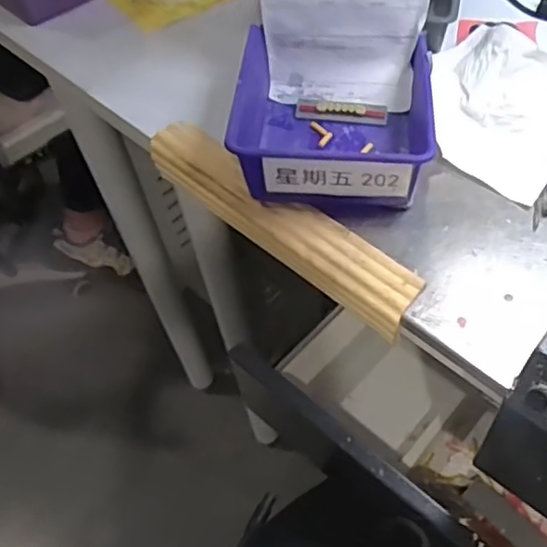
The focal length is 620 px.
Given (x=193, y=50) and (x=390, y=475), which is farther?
(x=193, y=50)

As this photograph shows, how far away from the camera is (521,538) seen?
1.589ft

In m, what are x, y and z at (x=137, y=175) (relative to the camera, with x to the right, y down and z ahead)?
(-0.166, -0.128, 0.850)

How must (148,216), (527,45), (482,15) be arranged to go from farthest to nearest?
(148,216)
(482,15)
(527,45)

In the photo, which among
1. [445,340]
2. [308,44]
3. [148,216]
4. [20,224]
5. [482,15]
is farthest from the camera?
[20,224]

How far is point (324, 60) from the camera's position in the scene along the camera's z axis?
571 millimetres

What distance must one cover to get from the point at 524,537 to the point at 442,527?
0.320 feet

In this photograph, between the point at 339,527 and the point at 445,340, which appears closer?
the point at 445,340

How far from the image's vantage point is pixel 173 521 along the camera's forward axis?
1.270m

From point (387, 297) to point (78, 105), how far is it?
451mm

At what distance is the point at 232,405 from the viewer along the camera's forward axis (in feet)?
4.282

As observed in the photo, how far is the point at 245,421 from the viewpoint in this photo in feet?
4.289

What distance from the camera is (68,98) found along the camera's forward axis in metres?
0.725

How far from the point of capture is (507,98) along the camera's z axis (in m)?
0.531

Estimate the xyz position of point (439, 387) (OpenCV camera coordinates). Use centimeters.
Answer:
(16.5, 11.1, 58.5)

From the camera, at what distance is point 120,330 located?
5.158 feet

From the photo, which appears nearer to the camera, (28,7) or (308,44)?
(308,44)

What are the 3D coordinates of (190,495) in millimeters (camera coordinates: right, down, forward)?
(-150, 441, 1288)

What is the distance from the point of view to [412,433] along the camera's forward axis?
22.24 inches

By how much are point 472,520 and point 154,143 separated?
427mm

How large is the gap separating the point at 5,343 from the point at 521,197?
1.247m

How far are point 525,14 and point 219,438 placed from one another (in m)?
0.997
